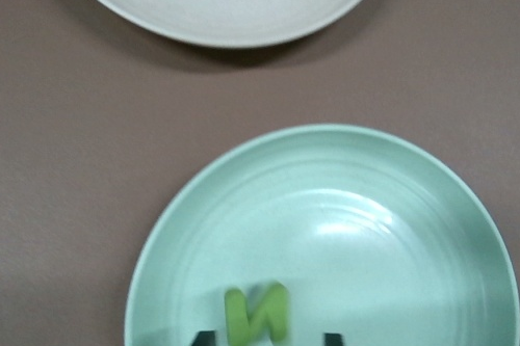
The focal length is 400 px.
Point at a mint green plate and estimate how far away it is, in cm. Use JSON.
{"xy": [389, 256], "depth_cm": 22.5}
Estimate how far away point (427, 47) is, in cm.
24.2
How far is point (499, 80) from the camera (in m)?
0.249
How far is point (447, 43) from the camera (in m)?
0.244
